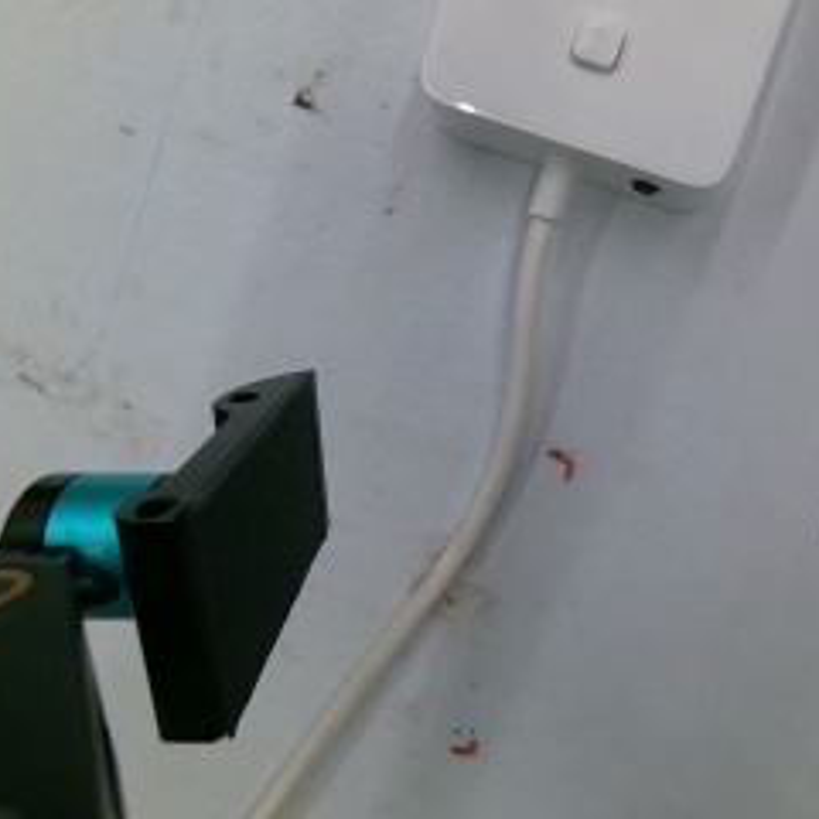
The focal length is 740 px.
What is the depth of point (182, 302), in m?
0.23
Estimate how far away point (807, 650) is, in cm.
22.4
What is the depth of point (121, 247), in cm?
23.3
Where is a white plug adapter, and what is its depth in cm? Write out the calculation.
Position in the image: (609, 80)
Endpoints: (438, 104), (755, 104)
Span in pixels = 755 − 438 = 317 px
True span ≈ 8.2 cm
Distance from the camera = focal length × true span ÷ span in pixels = 740 × 8.2 ÷ 317 = 19.1 cm
